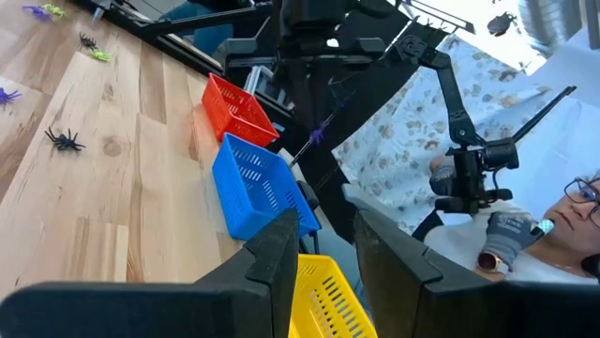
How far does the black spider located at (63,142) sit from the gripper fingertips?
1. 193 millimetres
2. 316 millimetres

2

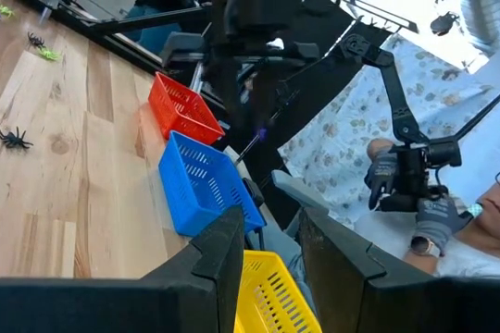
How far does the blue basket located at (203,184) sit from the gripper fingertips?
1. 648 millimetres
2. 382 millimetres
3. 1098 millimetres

2

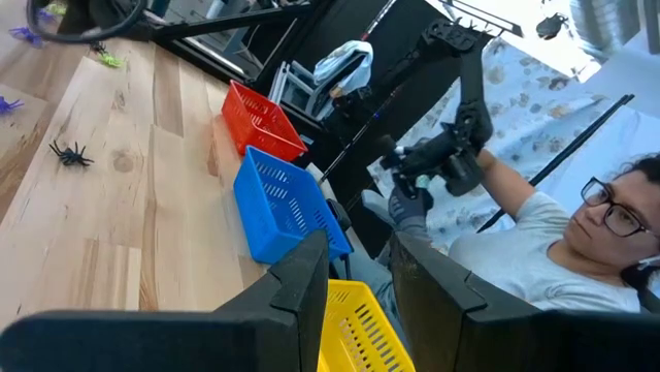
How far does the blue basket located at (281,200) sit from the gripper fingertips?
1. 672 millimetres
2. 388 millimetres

2

